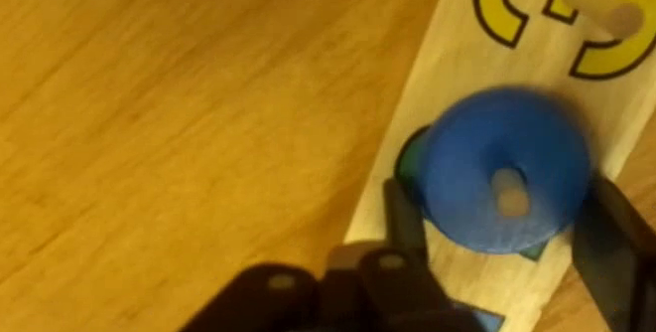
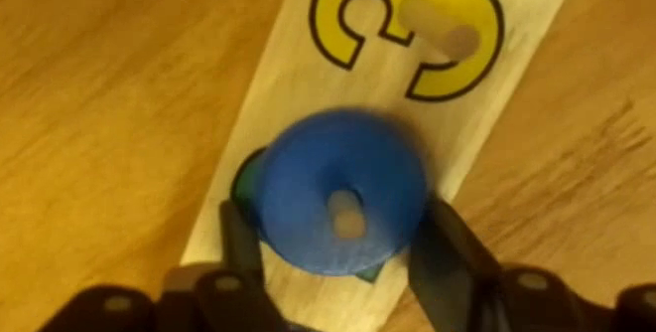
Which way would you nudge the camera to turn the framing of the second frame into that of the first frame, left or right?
Left.
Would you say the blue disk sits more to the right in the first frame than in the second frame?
Yes.
